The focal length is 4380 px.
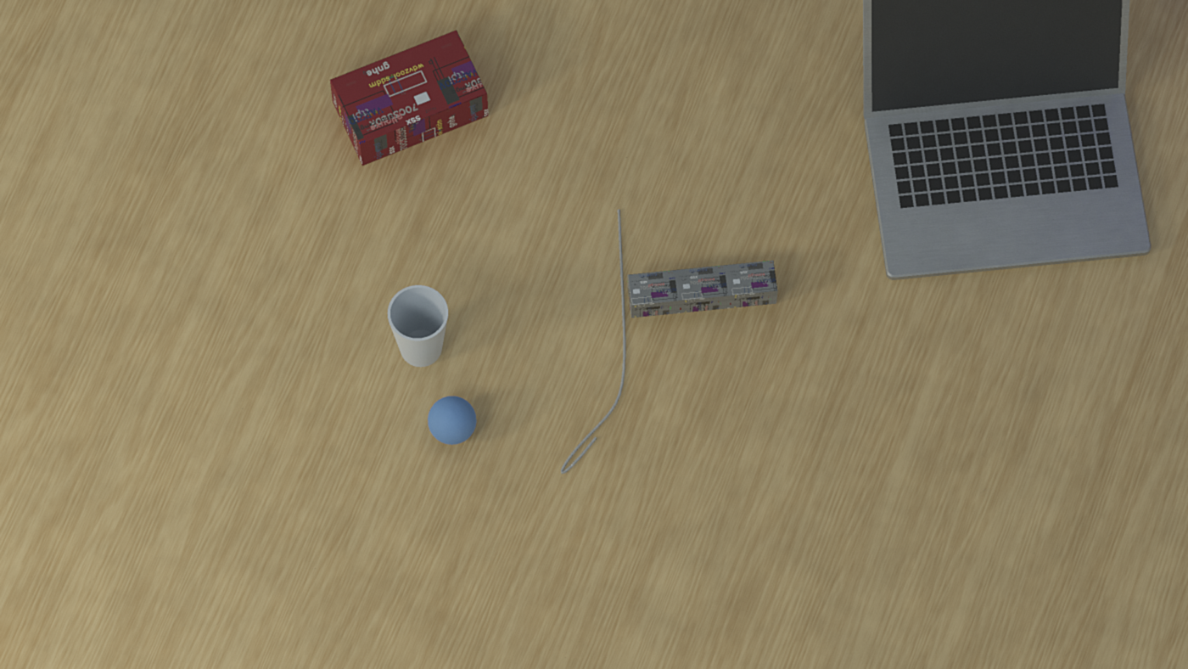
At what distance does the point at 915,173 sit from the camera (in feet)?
17.205

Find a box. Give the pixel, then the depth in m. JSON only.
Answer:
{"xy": [702, 289], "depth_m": 5.157}

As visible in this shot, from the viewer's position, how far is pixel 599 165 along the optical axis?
526.3cm

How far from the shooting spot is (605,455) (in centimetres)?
511.7

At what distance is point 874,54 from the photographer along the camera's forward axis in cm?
520.8

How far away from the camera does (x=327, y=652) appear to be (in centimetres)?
502.2

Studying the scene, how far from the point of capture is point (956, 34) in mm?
5200

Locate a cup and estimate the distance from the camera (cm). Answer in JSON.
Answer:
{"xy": [418, 323], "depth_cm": 516.2}

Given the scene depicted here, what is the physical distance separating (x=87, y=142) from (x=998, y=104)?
1099 millimetres

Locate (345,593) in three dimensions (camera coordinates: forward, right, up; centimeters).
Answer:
(505.0, -28.6, -29.8)

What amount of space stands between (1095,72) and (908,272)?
1.111ft

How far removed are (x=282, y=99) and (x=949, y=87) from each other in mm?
804

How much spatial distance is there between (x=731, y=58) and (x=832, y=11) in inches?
5.49

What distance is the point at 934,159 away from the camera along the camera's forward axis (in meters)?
5.252

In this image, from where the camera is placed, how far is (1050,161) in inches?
206.75

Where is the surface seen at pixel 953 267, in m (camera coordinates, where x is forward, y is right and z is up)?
(5.198, 0.427, 0.080)

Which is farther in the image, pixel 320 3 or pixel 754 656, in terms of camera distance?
pixel 320 3
